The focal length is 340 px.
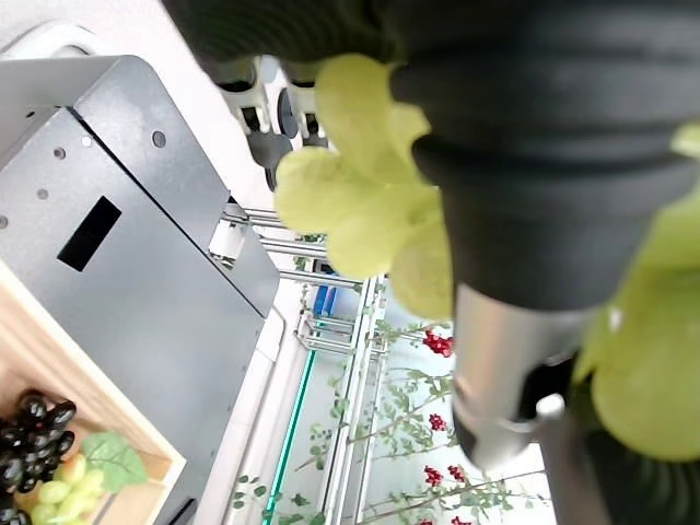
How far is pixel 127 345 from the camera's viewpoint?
0.45 metres

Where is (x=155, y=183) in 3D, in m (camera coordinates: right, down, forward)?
(-0.260, -0.127, 0.444)

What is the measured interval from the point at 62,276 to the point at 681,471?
0.47 meters

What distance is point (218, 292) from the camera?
60.8cm

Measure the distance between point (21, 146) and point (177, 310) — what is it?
26.9 centimetres

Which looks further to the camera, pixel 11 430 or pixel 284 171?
pixel 11 430

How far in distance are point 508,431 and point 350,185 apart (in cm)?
7.5

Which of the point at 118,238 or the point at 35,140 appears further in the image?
the point at 118,238

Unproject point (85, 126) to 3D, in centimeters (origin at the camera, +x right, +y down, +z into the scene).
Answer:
(-28.2, -16.2, 35.7)

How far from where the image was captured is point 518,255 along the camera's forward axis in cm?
5.8

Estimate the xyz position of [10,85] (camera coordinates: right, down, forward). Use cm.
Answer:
(-39.7, -22.4, 38.6)

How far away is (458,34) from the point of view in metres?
0.05

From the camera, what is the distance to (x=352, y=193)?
10.0cm

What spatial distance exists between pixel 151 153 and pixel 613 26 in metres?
0.50

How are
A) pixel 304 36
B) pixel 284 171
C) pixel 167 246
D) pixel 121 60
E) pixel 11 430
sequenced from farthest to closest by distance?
pixel 167 246 > pixel 121 60 > pixel 11 430 > pixel 284 171 > pixel 304 36

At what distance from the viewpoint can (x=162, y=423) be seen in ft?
1.74

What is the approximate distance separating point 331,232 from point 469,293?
5.0 cm

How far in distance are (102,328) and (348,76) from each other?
45.5 centimetres

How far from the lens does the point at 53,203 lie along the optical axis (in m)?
0.33

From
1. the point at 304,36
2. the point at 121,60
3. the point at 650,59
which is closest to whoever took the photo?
the point at 650,59

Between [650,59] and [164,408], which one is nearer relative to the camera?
[650,59]

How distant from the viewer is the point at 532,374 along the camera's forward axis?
0.07 m

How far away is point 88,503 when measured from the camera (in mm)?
345
